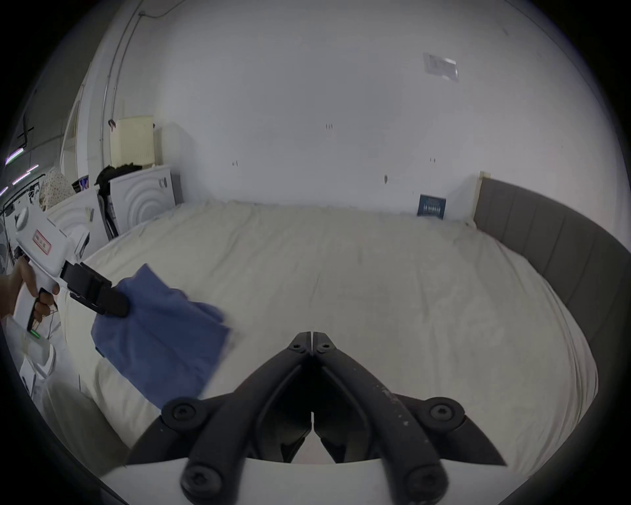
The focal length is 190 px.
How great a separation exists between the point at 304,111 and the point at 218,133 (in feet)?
2.088

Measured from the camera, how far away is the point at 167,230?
2.222ft

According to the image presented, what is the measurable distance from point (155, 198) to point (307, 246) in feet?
4.299

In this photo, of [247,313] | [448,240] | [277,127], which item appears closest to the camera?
[247,313]

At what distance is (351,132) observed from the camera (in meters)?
0.886

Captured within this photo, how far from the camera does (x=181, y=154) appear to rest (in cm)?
113.9

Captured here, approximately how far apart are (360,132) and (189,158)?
4.241ft

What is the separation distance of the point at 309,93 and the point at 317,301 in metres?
1.105

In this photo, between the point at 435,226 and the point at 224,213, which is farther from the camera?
the point at 224,213

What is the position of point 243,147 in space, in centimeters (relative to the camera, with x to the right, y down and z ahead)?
(-47.5, -69.5, 104.2)

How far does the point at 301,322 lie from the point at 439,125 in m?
1.191

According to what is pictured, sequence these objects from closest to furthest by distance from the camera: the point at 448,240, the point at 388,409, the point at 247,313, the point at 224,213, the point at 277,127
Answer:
1. the point at 388,409
2. the point at 247,313
3. the point at 448,240
4. the point at 224,213
5. the point at 277,127

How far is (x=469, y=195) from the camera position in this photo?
33.98 inches

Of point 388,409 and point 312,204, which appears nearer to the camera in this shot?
point 388,409

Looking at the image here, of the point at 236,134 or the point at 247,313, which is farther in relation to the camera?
the point at 236,134

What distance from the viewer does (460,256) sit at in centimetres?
49.2

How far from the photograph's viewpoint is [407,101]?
0.725m

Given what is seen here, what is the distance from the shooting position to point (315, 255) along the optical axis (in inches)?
19.86

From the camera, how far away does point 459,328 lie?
271 mm

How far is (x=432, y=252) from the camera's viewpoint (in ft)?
1.714

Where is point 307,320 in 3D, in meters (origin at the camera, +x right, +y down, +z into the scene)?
(-0.015, 0.119, 0.319)

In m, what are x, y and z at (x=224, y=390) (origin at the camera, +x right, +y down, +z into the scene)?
(-0.126, 0.190, 0.191)

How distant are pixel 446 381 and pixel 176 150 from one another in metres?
1.968
